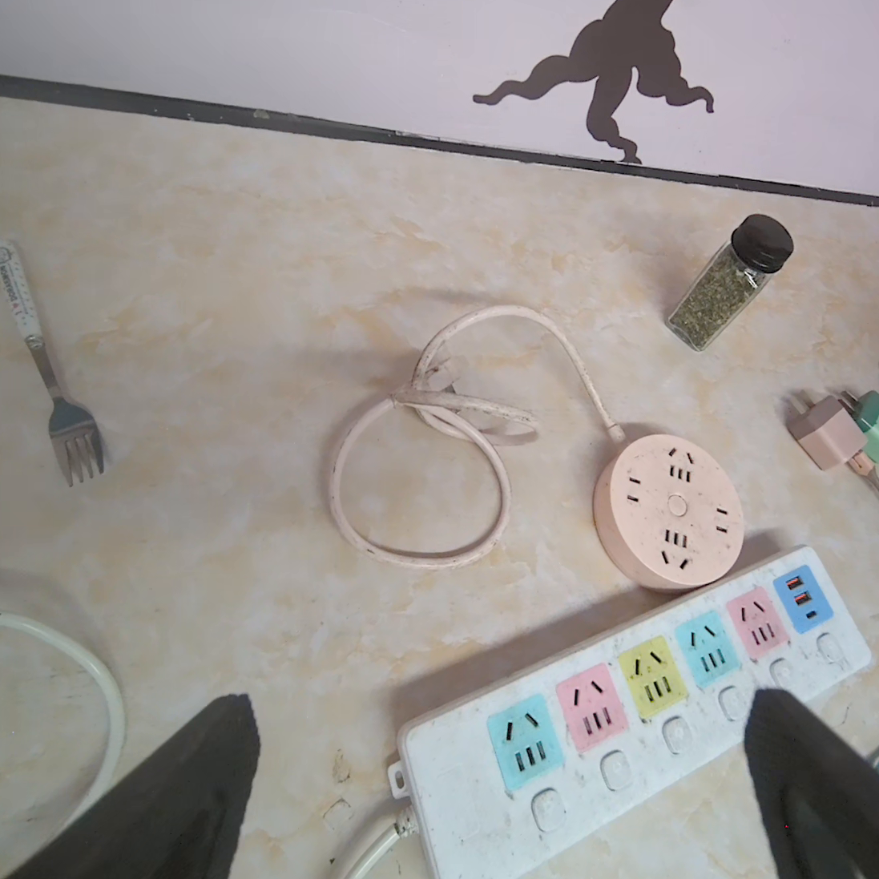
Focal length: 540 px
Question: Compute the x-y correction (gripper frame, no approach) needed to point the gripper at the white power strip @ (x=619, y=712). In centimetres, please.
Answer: Move 7.1 centimetres right and 18.4 centimetres down.

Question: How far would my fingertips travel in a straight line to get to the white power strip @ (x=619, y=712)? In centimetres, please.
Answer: My estimate: 24.1 centimetres.

